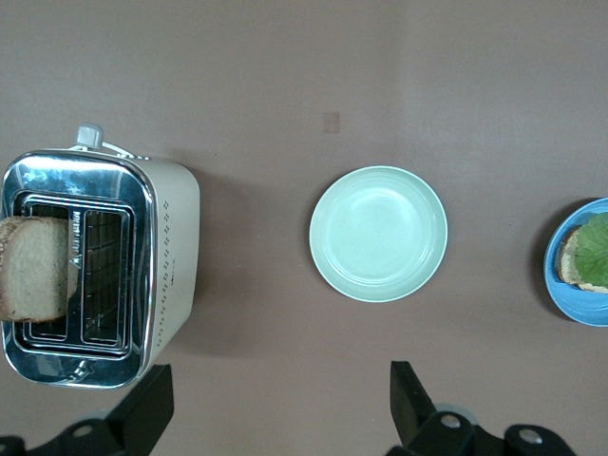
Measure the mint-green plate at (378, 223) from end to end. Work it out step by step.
True span ≈ 19.8 cm
Edge pixels: (310, 234), (446, 234)
Span in pixels = 446 - 310 = 136 px
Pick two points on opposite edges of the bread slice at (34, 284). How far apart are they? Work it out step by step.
True span ≈ 10.0 cm
Edge pixels: (34, 217), (34, 321)
Span in pixels = 321 - 217 = 104 px
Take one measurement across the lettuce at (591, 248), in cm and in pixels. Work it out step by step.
True span ≈ 9.5 cm
Edge pixels: (591, 218), (591, 283)
Span in pixels = 283 - 218 = 65 px
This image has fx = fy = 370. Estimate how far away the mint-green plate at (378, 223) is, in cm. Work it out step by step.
Depth = focal length · true span / span in pixels = 370 · 19.8 / 136 = 53.9 cm
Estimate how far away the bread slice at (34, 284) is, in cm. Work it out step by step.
Depth = focal length · true span / span in pixels = 370 · 10.0 / 104 = 35.6 cm
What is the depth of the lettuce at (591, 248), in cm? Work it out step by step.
Depth = focal length · true span / span in pixels = 370 · 9.5 / 65 = 54.1 cm
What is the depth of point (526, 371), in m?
0.588
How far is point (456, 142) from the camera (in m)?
0.531
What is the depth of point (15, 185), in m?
0.351
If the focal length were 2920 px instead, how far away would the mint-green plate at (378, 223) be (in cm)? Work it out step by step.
Depth = focal length · true span / span in pixels = 2920 · 19.8 / 136 = 425.1 cm
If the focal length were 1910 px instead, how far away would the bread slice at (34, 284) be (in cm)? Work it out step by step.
Depth = focal length · true span / span in pixels = 1910 · 10.0 / 104 = 183.7 cm
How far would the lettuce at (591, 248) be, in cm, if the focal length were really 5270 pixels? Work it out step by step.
Depth = focal length · true span / span in pixels = 5270 · 9.5 / 65 = 770.2 cm
